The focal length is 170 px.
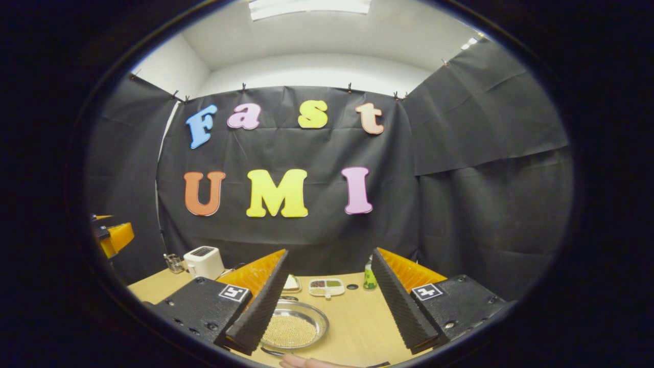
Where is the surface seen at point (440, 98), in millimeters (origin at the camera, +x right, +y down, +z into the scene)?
(691, -627, 691)

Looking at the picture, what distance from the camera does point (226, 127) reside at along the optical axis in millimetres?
883

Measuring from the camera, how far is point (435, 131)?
78.7cm

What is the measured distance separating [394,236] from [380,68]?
1.881 m

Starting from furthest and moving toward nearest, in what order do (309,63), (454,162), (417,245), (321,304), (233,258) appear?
(309,63) → (417,245) → (233,258) → (454,162) → (321,304)

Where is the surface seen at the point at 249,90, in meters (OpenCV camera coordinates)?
(-0.609, -0.846, 0.944)

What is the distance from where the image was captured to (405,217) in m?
0.938

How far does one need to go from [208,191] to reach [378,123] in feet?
4.083

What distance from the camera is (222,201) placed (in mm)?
833

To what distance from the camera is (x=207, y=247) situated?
0.636 meters

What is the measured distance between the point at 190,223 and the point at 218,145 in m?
0.589

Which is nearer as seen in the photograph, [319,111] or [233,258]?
[233,258]

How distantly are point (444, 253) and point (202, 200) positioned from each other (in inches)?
56.54

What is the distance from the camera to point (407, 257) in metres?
0.909

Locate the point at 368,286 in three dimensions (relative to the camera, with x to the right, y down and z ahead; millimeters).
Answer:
(169, 476, 569)

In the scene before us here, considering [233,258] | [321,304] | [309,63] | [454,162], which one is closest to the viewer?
[321,304]

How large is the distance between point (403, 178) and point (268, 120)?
0.995 metres

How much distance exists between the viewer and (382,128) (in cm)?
103.5

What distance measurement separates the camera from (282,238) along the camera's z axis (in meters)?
0.885

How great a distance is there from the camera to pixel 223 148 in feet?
2.859

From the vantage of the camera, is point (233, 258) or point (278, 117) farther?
point (278, 117)

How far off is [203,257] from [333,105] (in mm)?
1303

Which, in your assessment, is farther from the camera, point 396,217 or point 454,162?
point 396,217
